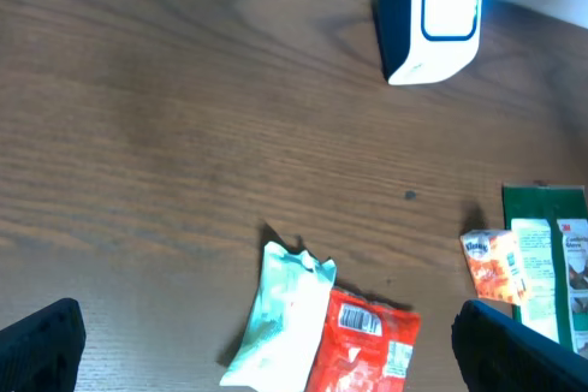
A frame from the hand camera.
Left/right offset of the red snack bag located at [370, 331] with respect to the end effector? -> 9.9 cm right, roughly.
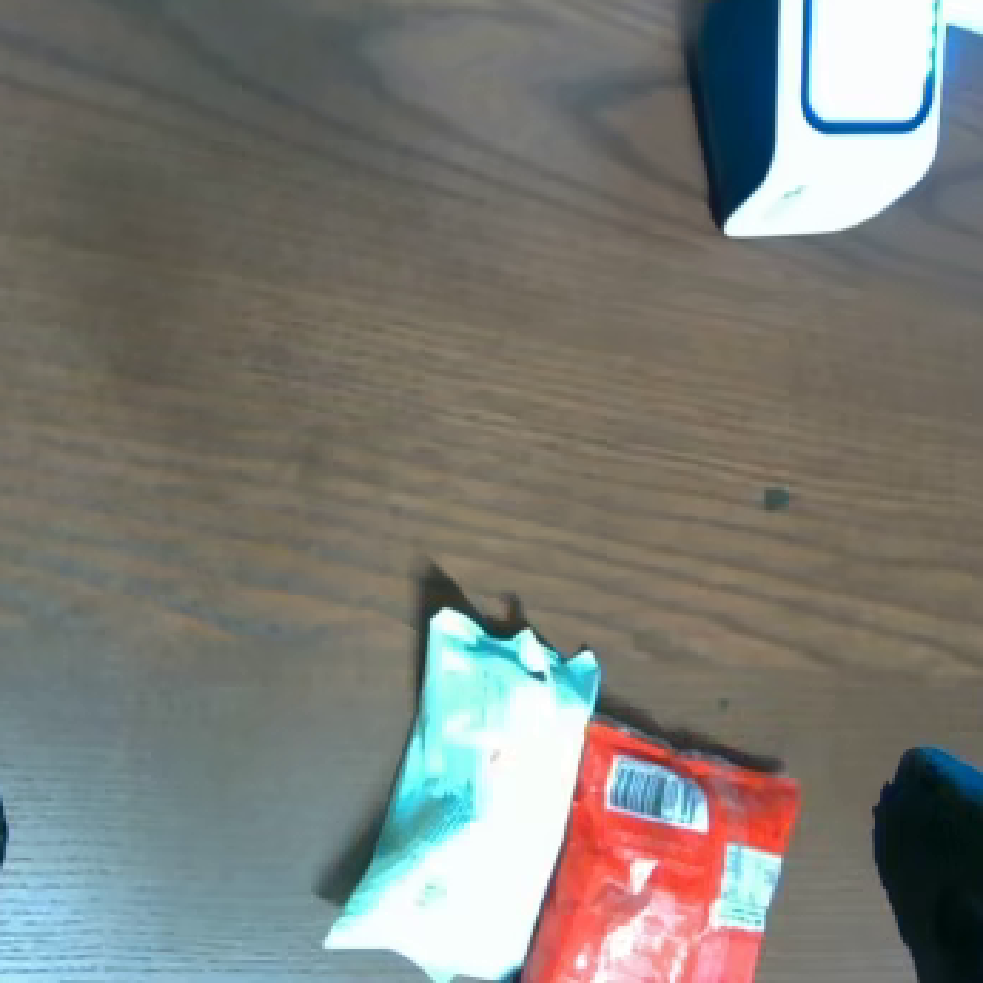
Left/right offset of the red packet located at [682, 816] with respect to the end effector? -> 9.9 cm right, roughly.
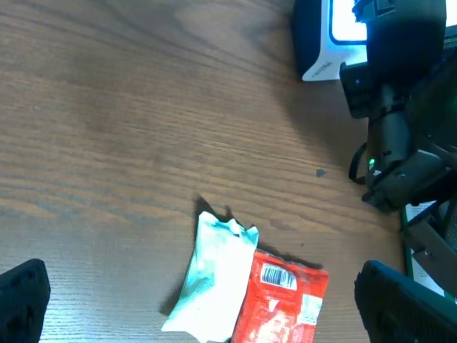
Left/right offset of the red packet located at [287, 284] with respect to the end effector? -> 9.9 cm right, roughly.
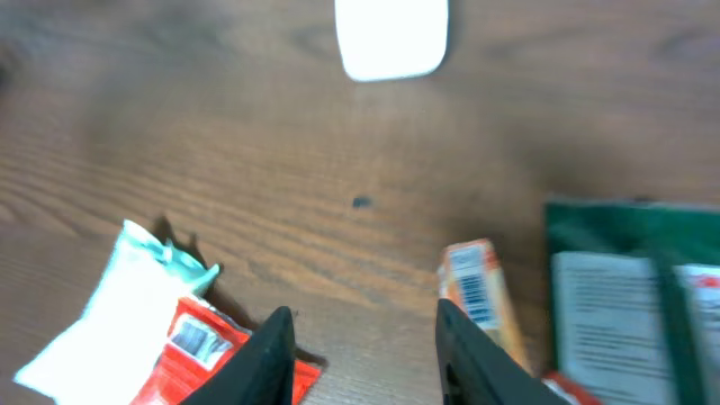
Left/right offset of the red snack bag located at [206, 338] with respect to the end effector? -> 9.8 cm left, roughly.
